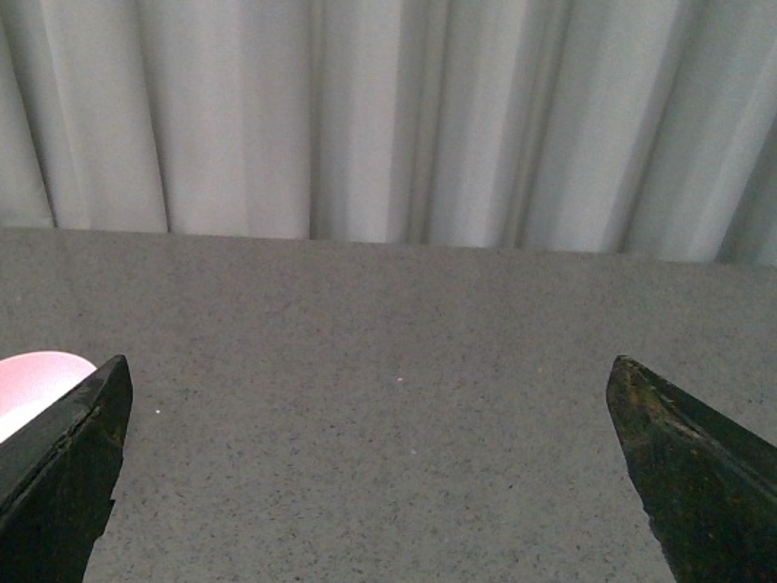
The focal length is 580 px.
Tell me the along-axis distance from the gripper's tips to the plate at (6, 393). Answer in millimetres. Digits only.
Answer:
257
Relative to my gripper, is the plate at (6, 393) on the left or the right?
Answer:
left
